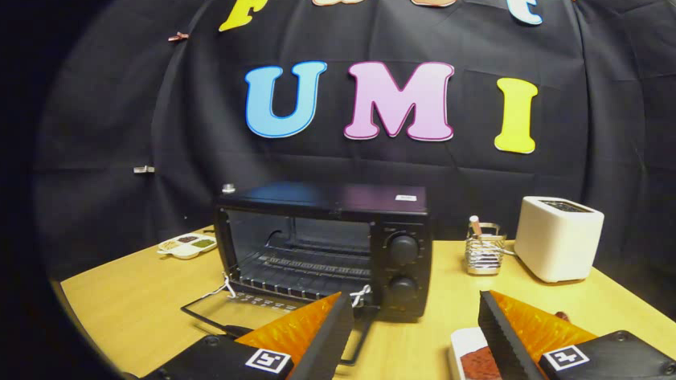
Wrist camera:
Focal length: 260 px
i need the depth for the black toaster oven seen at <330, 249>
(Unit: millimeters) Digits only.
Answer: 569
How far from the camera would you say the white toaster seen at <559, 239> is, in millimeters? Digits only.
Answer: 335
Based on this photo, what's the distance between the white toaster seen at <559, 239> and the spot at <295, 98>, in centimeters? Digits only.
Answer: 90.5
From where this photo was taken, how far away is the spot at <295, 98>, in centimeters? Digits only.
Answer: 88.1
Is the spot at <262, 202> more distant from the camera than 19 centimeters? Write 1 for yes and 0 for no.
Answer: 1
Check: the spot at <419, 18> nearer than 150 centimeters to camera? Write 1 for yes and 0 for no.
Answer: 1
